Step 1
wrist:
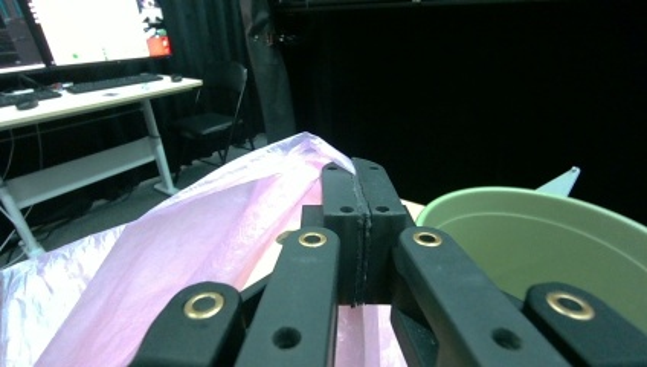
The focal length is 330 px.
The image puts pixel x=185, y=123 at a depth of 214.3 centimeters.
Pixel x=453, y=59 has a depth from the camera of 113.5 centimeters.
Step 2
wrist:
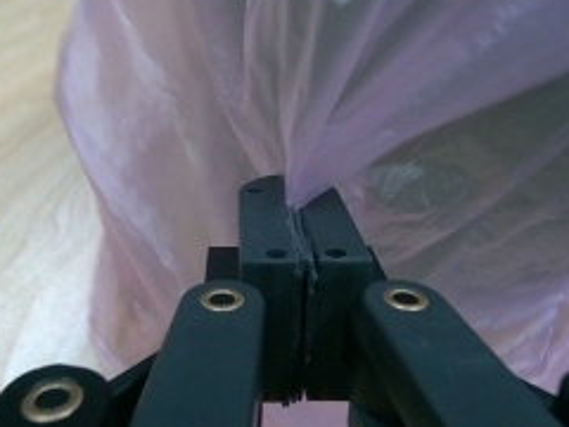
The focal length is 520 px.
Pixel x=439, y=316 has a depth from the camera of 7.1 centimeters.
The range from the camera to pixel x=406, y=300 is 7.8 centimeters.
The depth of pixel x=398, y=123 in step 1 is 136.3 centimeters.
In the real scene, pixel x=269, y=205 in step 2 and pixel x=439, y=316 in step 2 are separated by 4.3 centimeters, point to point.
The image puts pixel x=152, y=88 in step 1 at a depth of 167.8 centimeters.
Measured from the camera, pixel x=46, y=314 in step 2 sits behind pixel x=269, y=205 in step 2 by 10.8 centimeters.
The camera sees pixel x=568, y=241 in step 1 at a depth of 35.4 centimeters.
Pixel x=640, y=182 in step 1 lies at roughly 95.7 centimeters from the camera.
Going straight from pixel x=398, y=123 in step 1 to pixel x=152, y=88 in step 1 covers 124.9 centimeters.
